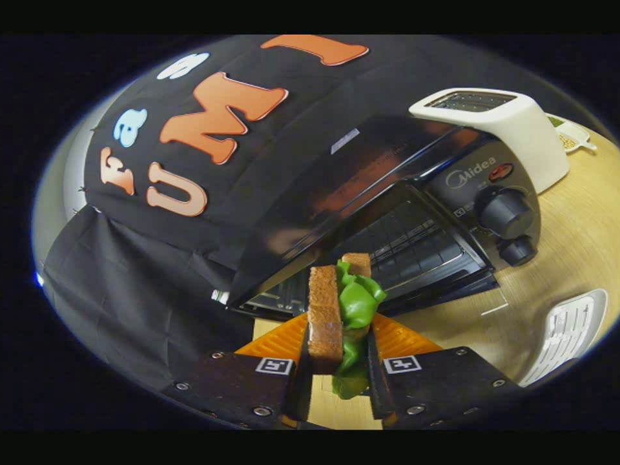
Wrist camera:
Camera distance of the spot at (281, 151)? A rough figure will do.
Its depth is about 62 cm.

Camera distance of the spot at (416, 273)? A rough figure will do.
Its depth is about 21 cm.

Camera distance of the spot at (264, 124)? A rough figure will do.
Its depth is about 54 cm.

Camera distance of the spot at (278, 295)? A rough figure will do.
Its depth is about 33 cm.

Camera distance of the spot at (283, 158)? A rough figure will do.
Its depth is about 64 cm.

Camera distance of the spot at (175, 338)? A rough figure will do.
Its depth is about 76 cm.

